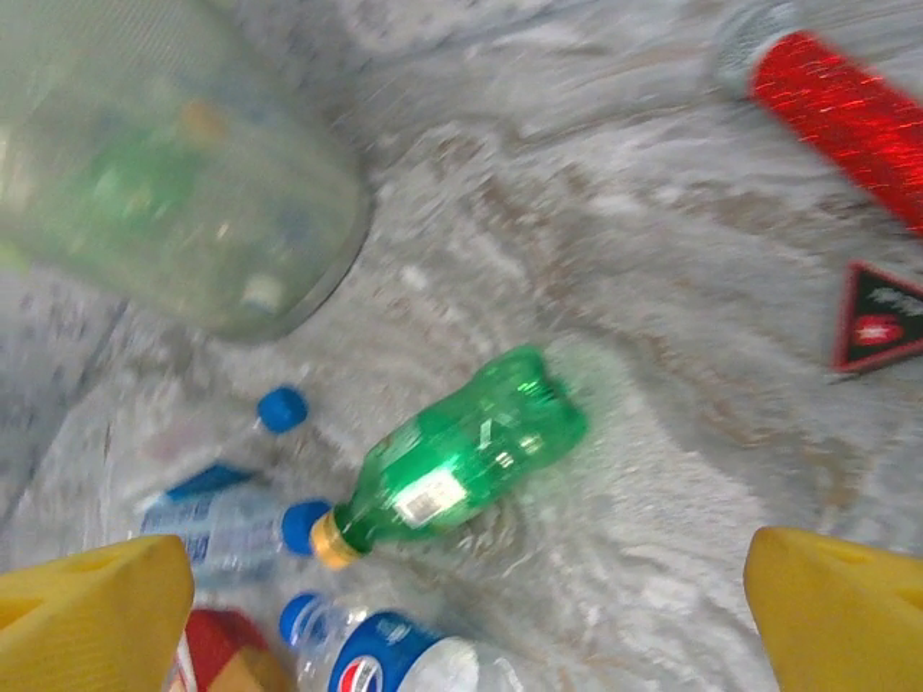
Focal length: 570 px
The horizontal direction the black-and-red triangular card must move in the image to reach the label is left.
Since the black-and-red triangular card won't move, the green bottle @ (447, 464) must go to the right in the image to meet it.
